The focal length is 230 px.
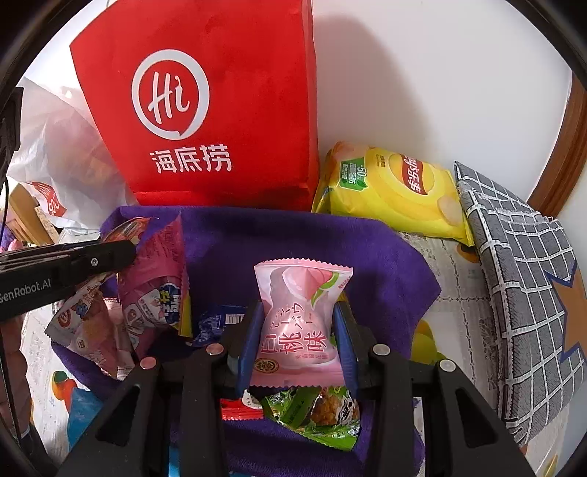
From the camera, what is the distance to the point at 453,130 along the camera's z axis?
22.8cm

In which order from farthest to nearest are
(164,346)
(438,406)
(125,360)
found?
1. (164,346)
2. (125,360)
3. (438,406)

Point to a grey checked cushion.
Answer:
(521, 286)

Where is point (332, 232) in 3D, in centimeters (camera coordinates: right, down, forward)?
(3.1, -1.5, 20.1)

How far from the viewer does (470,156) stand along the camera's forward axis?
0.819ft

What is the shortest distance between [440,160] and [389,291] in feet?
0.791

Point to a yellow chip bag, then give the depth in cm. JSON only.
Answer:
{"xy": [396, 195], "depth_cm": 20.9}

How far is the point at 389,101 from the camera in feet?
0.725

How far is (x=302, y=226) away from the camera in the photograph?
0.205 meters

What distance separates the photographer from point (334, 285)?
11.8 cm

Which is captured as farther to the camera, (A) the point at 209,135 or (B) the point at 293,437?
(A) the point at 209,135

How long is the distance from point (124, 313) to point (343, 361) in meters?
0.158

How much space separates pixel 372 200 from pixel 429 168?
10.3cm

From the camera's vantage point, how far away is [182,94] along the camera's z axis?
12.5cm

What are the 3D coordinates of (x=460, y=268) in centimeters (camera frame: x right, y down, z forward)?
(17.5, 2.1, 19.7)

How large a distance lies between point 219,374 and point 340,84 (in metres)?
0.294

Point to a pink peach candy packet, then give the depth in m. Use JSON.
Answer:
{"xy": [299, 323], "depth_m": 0.103}

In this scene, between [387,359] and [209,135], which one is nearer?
[387,359]

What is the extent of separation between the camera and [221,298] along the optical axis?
19.2 centimetres

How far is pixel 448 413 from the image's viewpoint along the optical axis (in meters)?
0.042
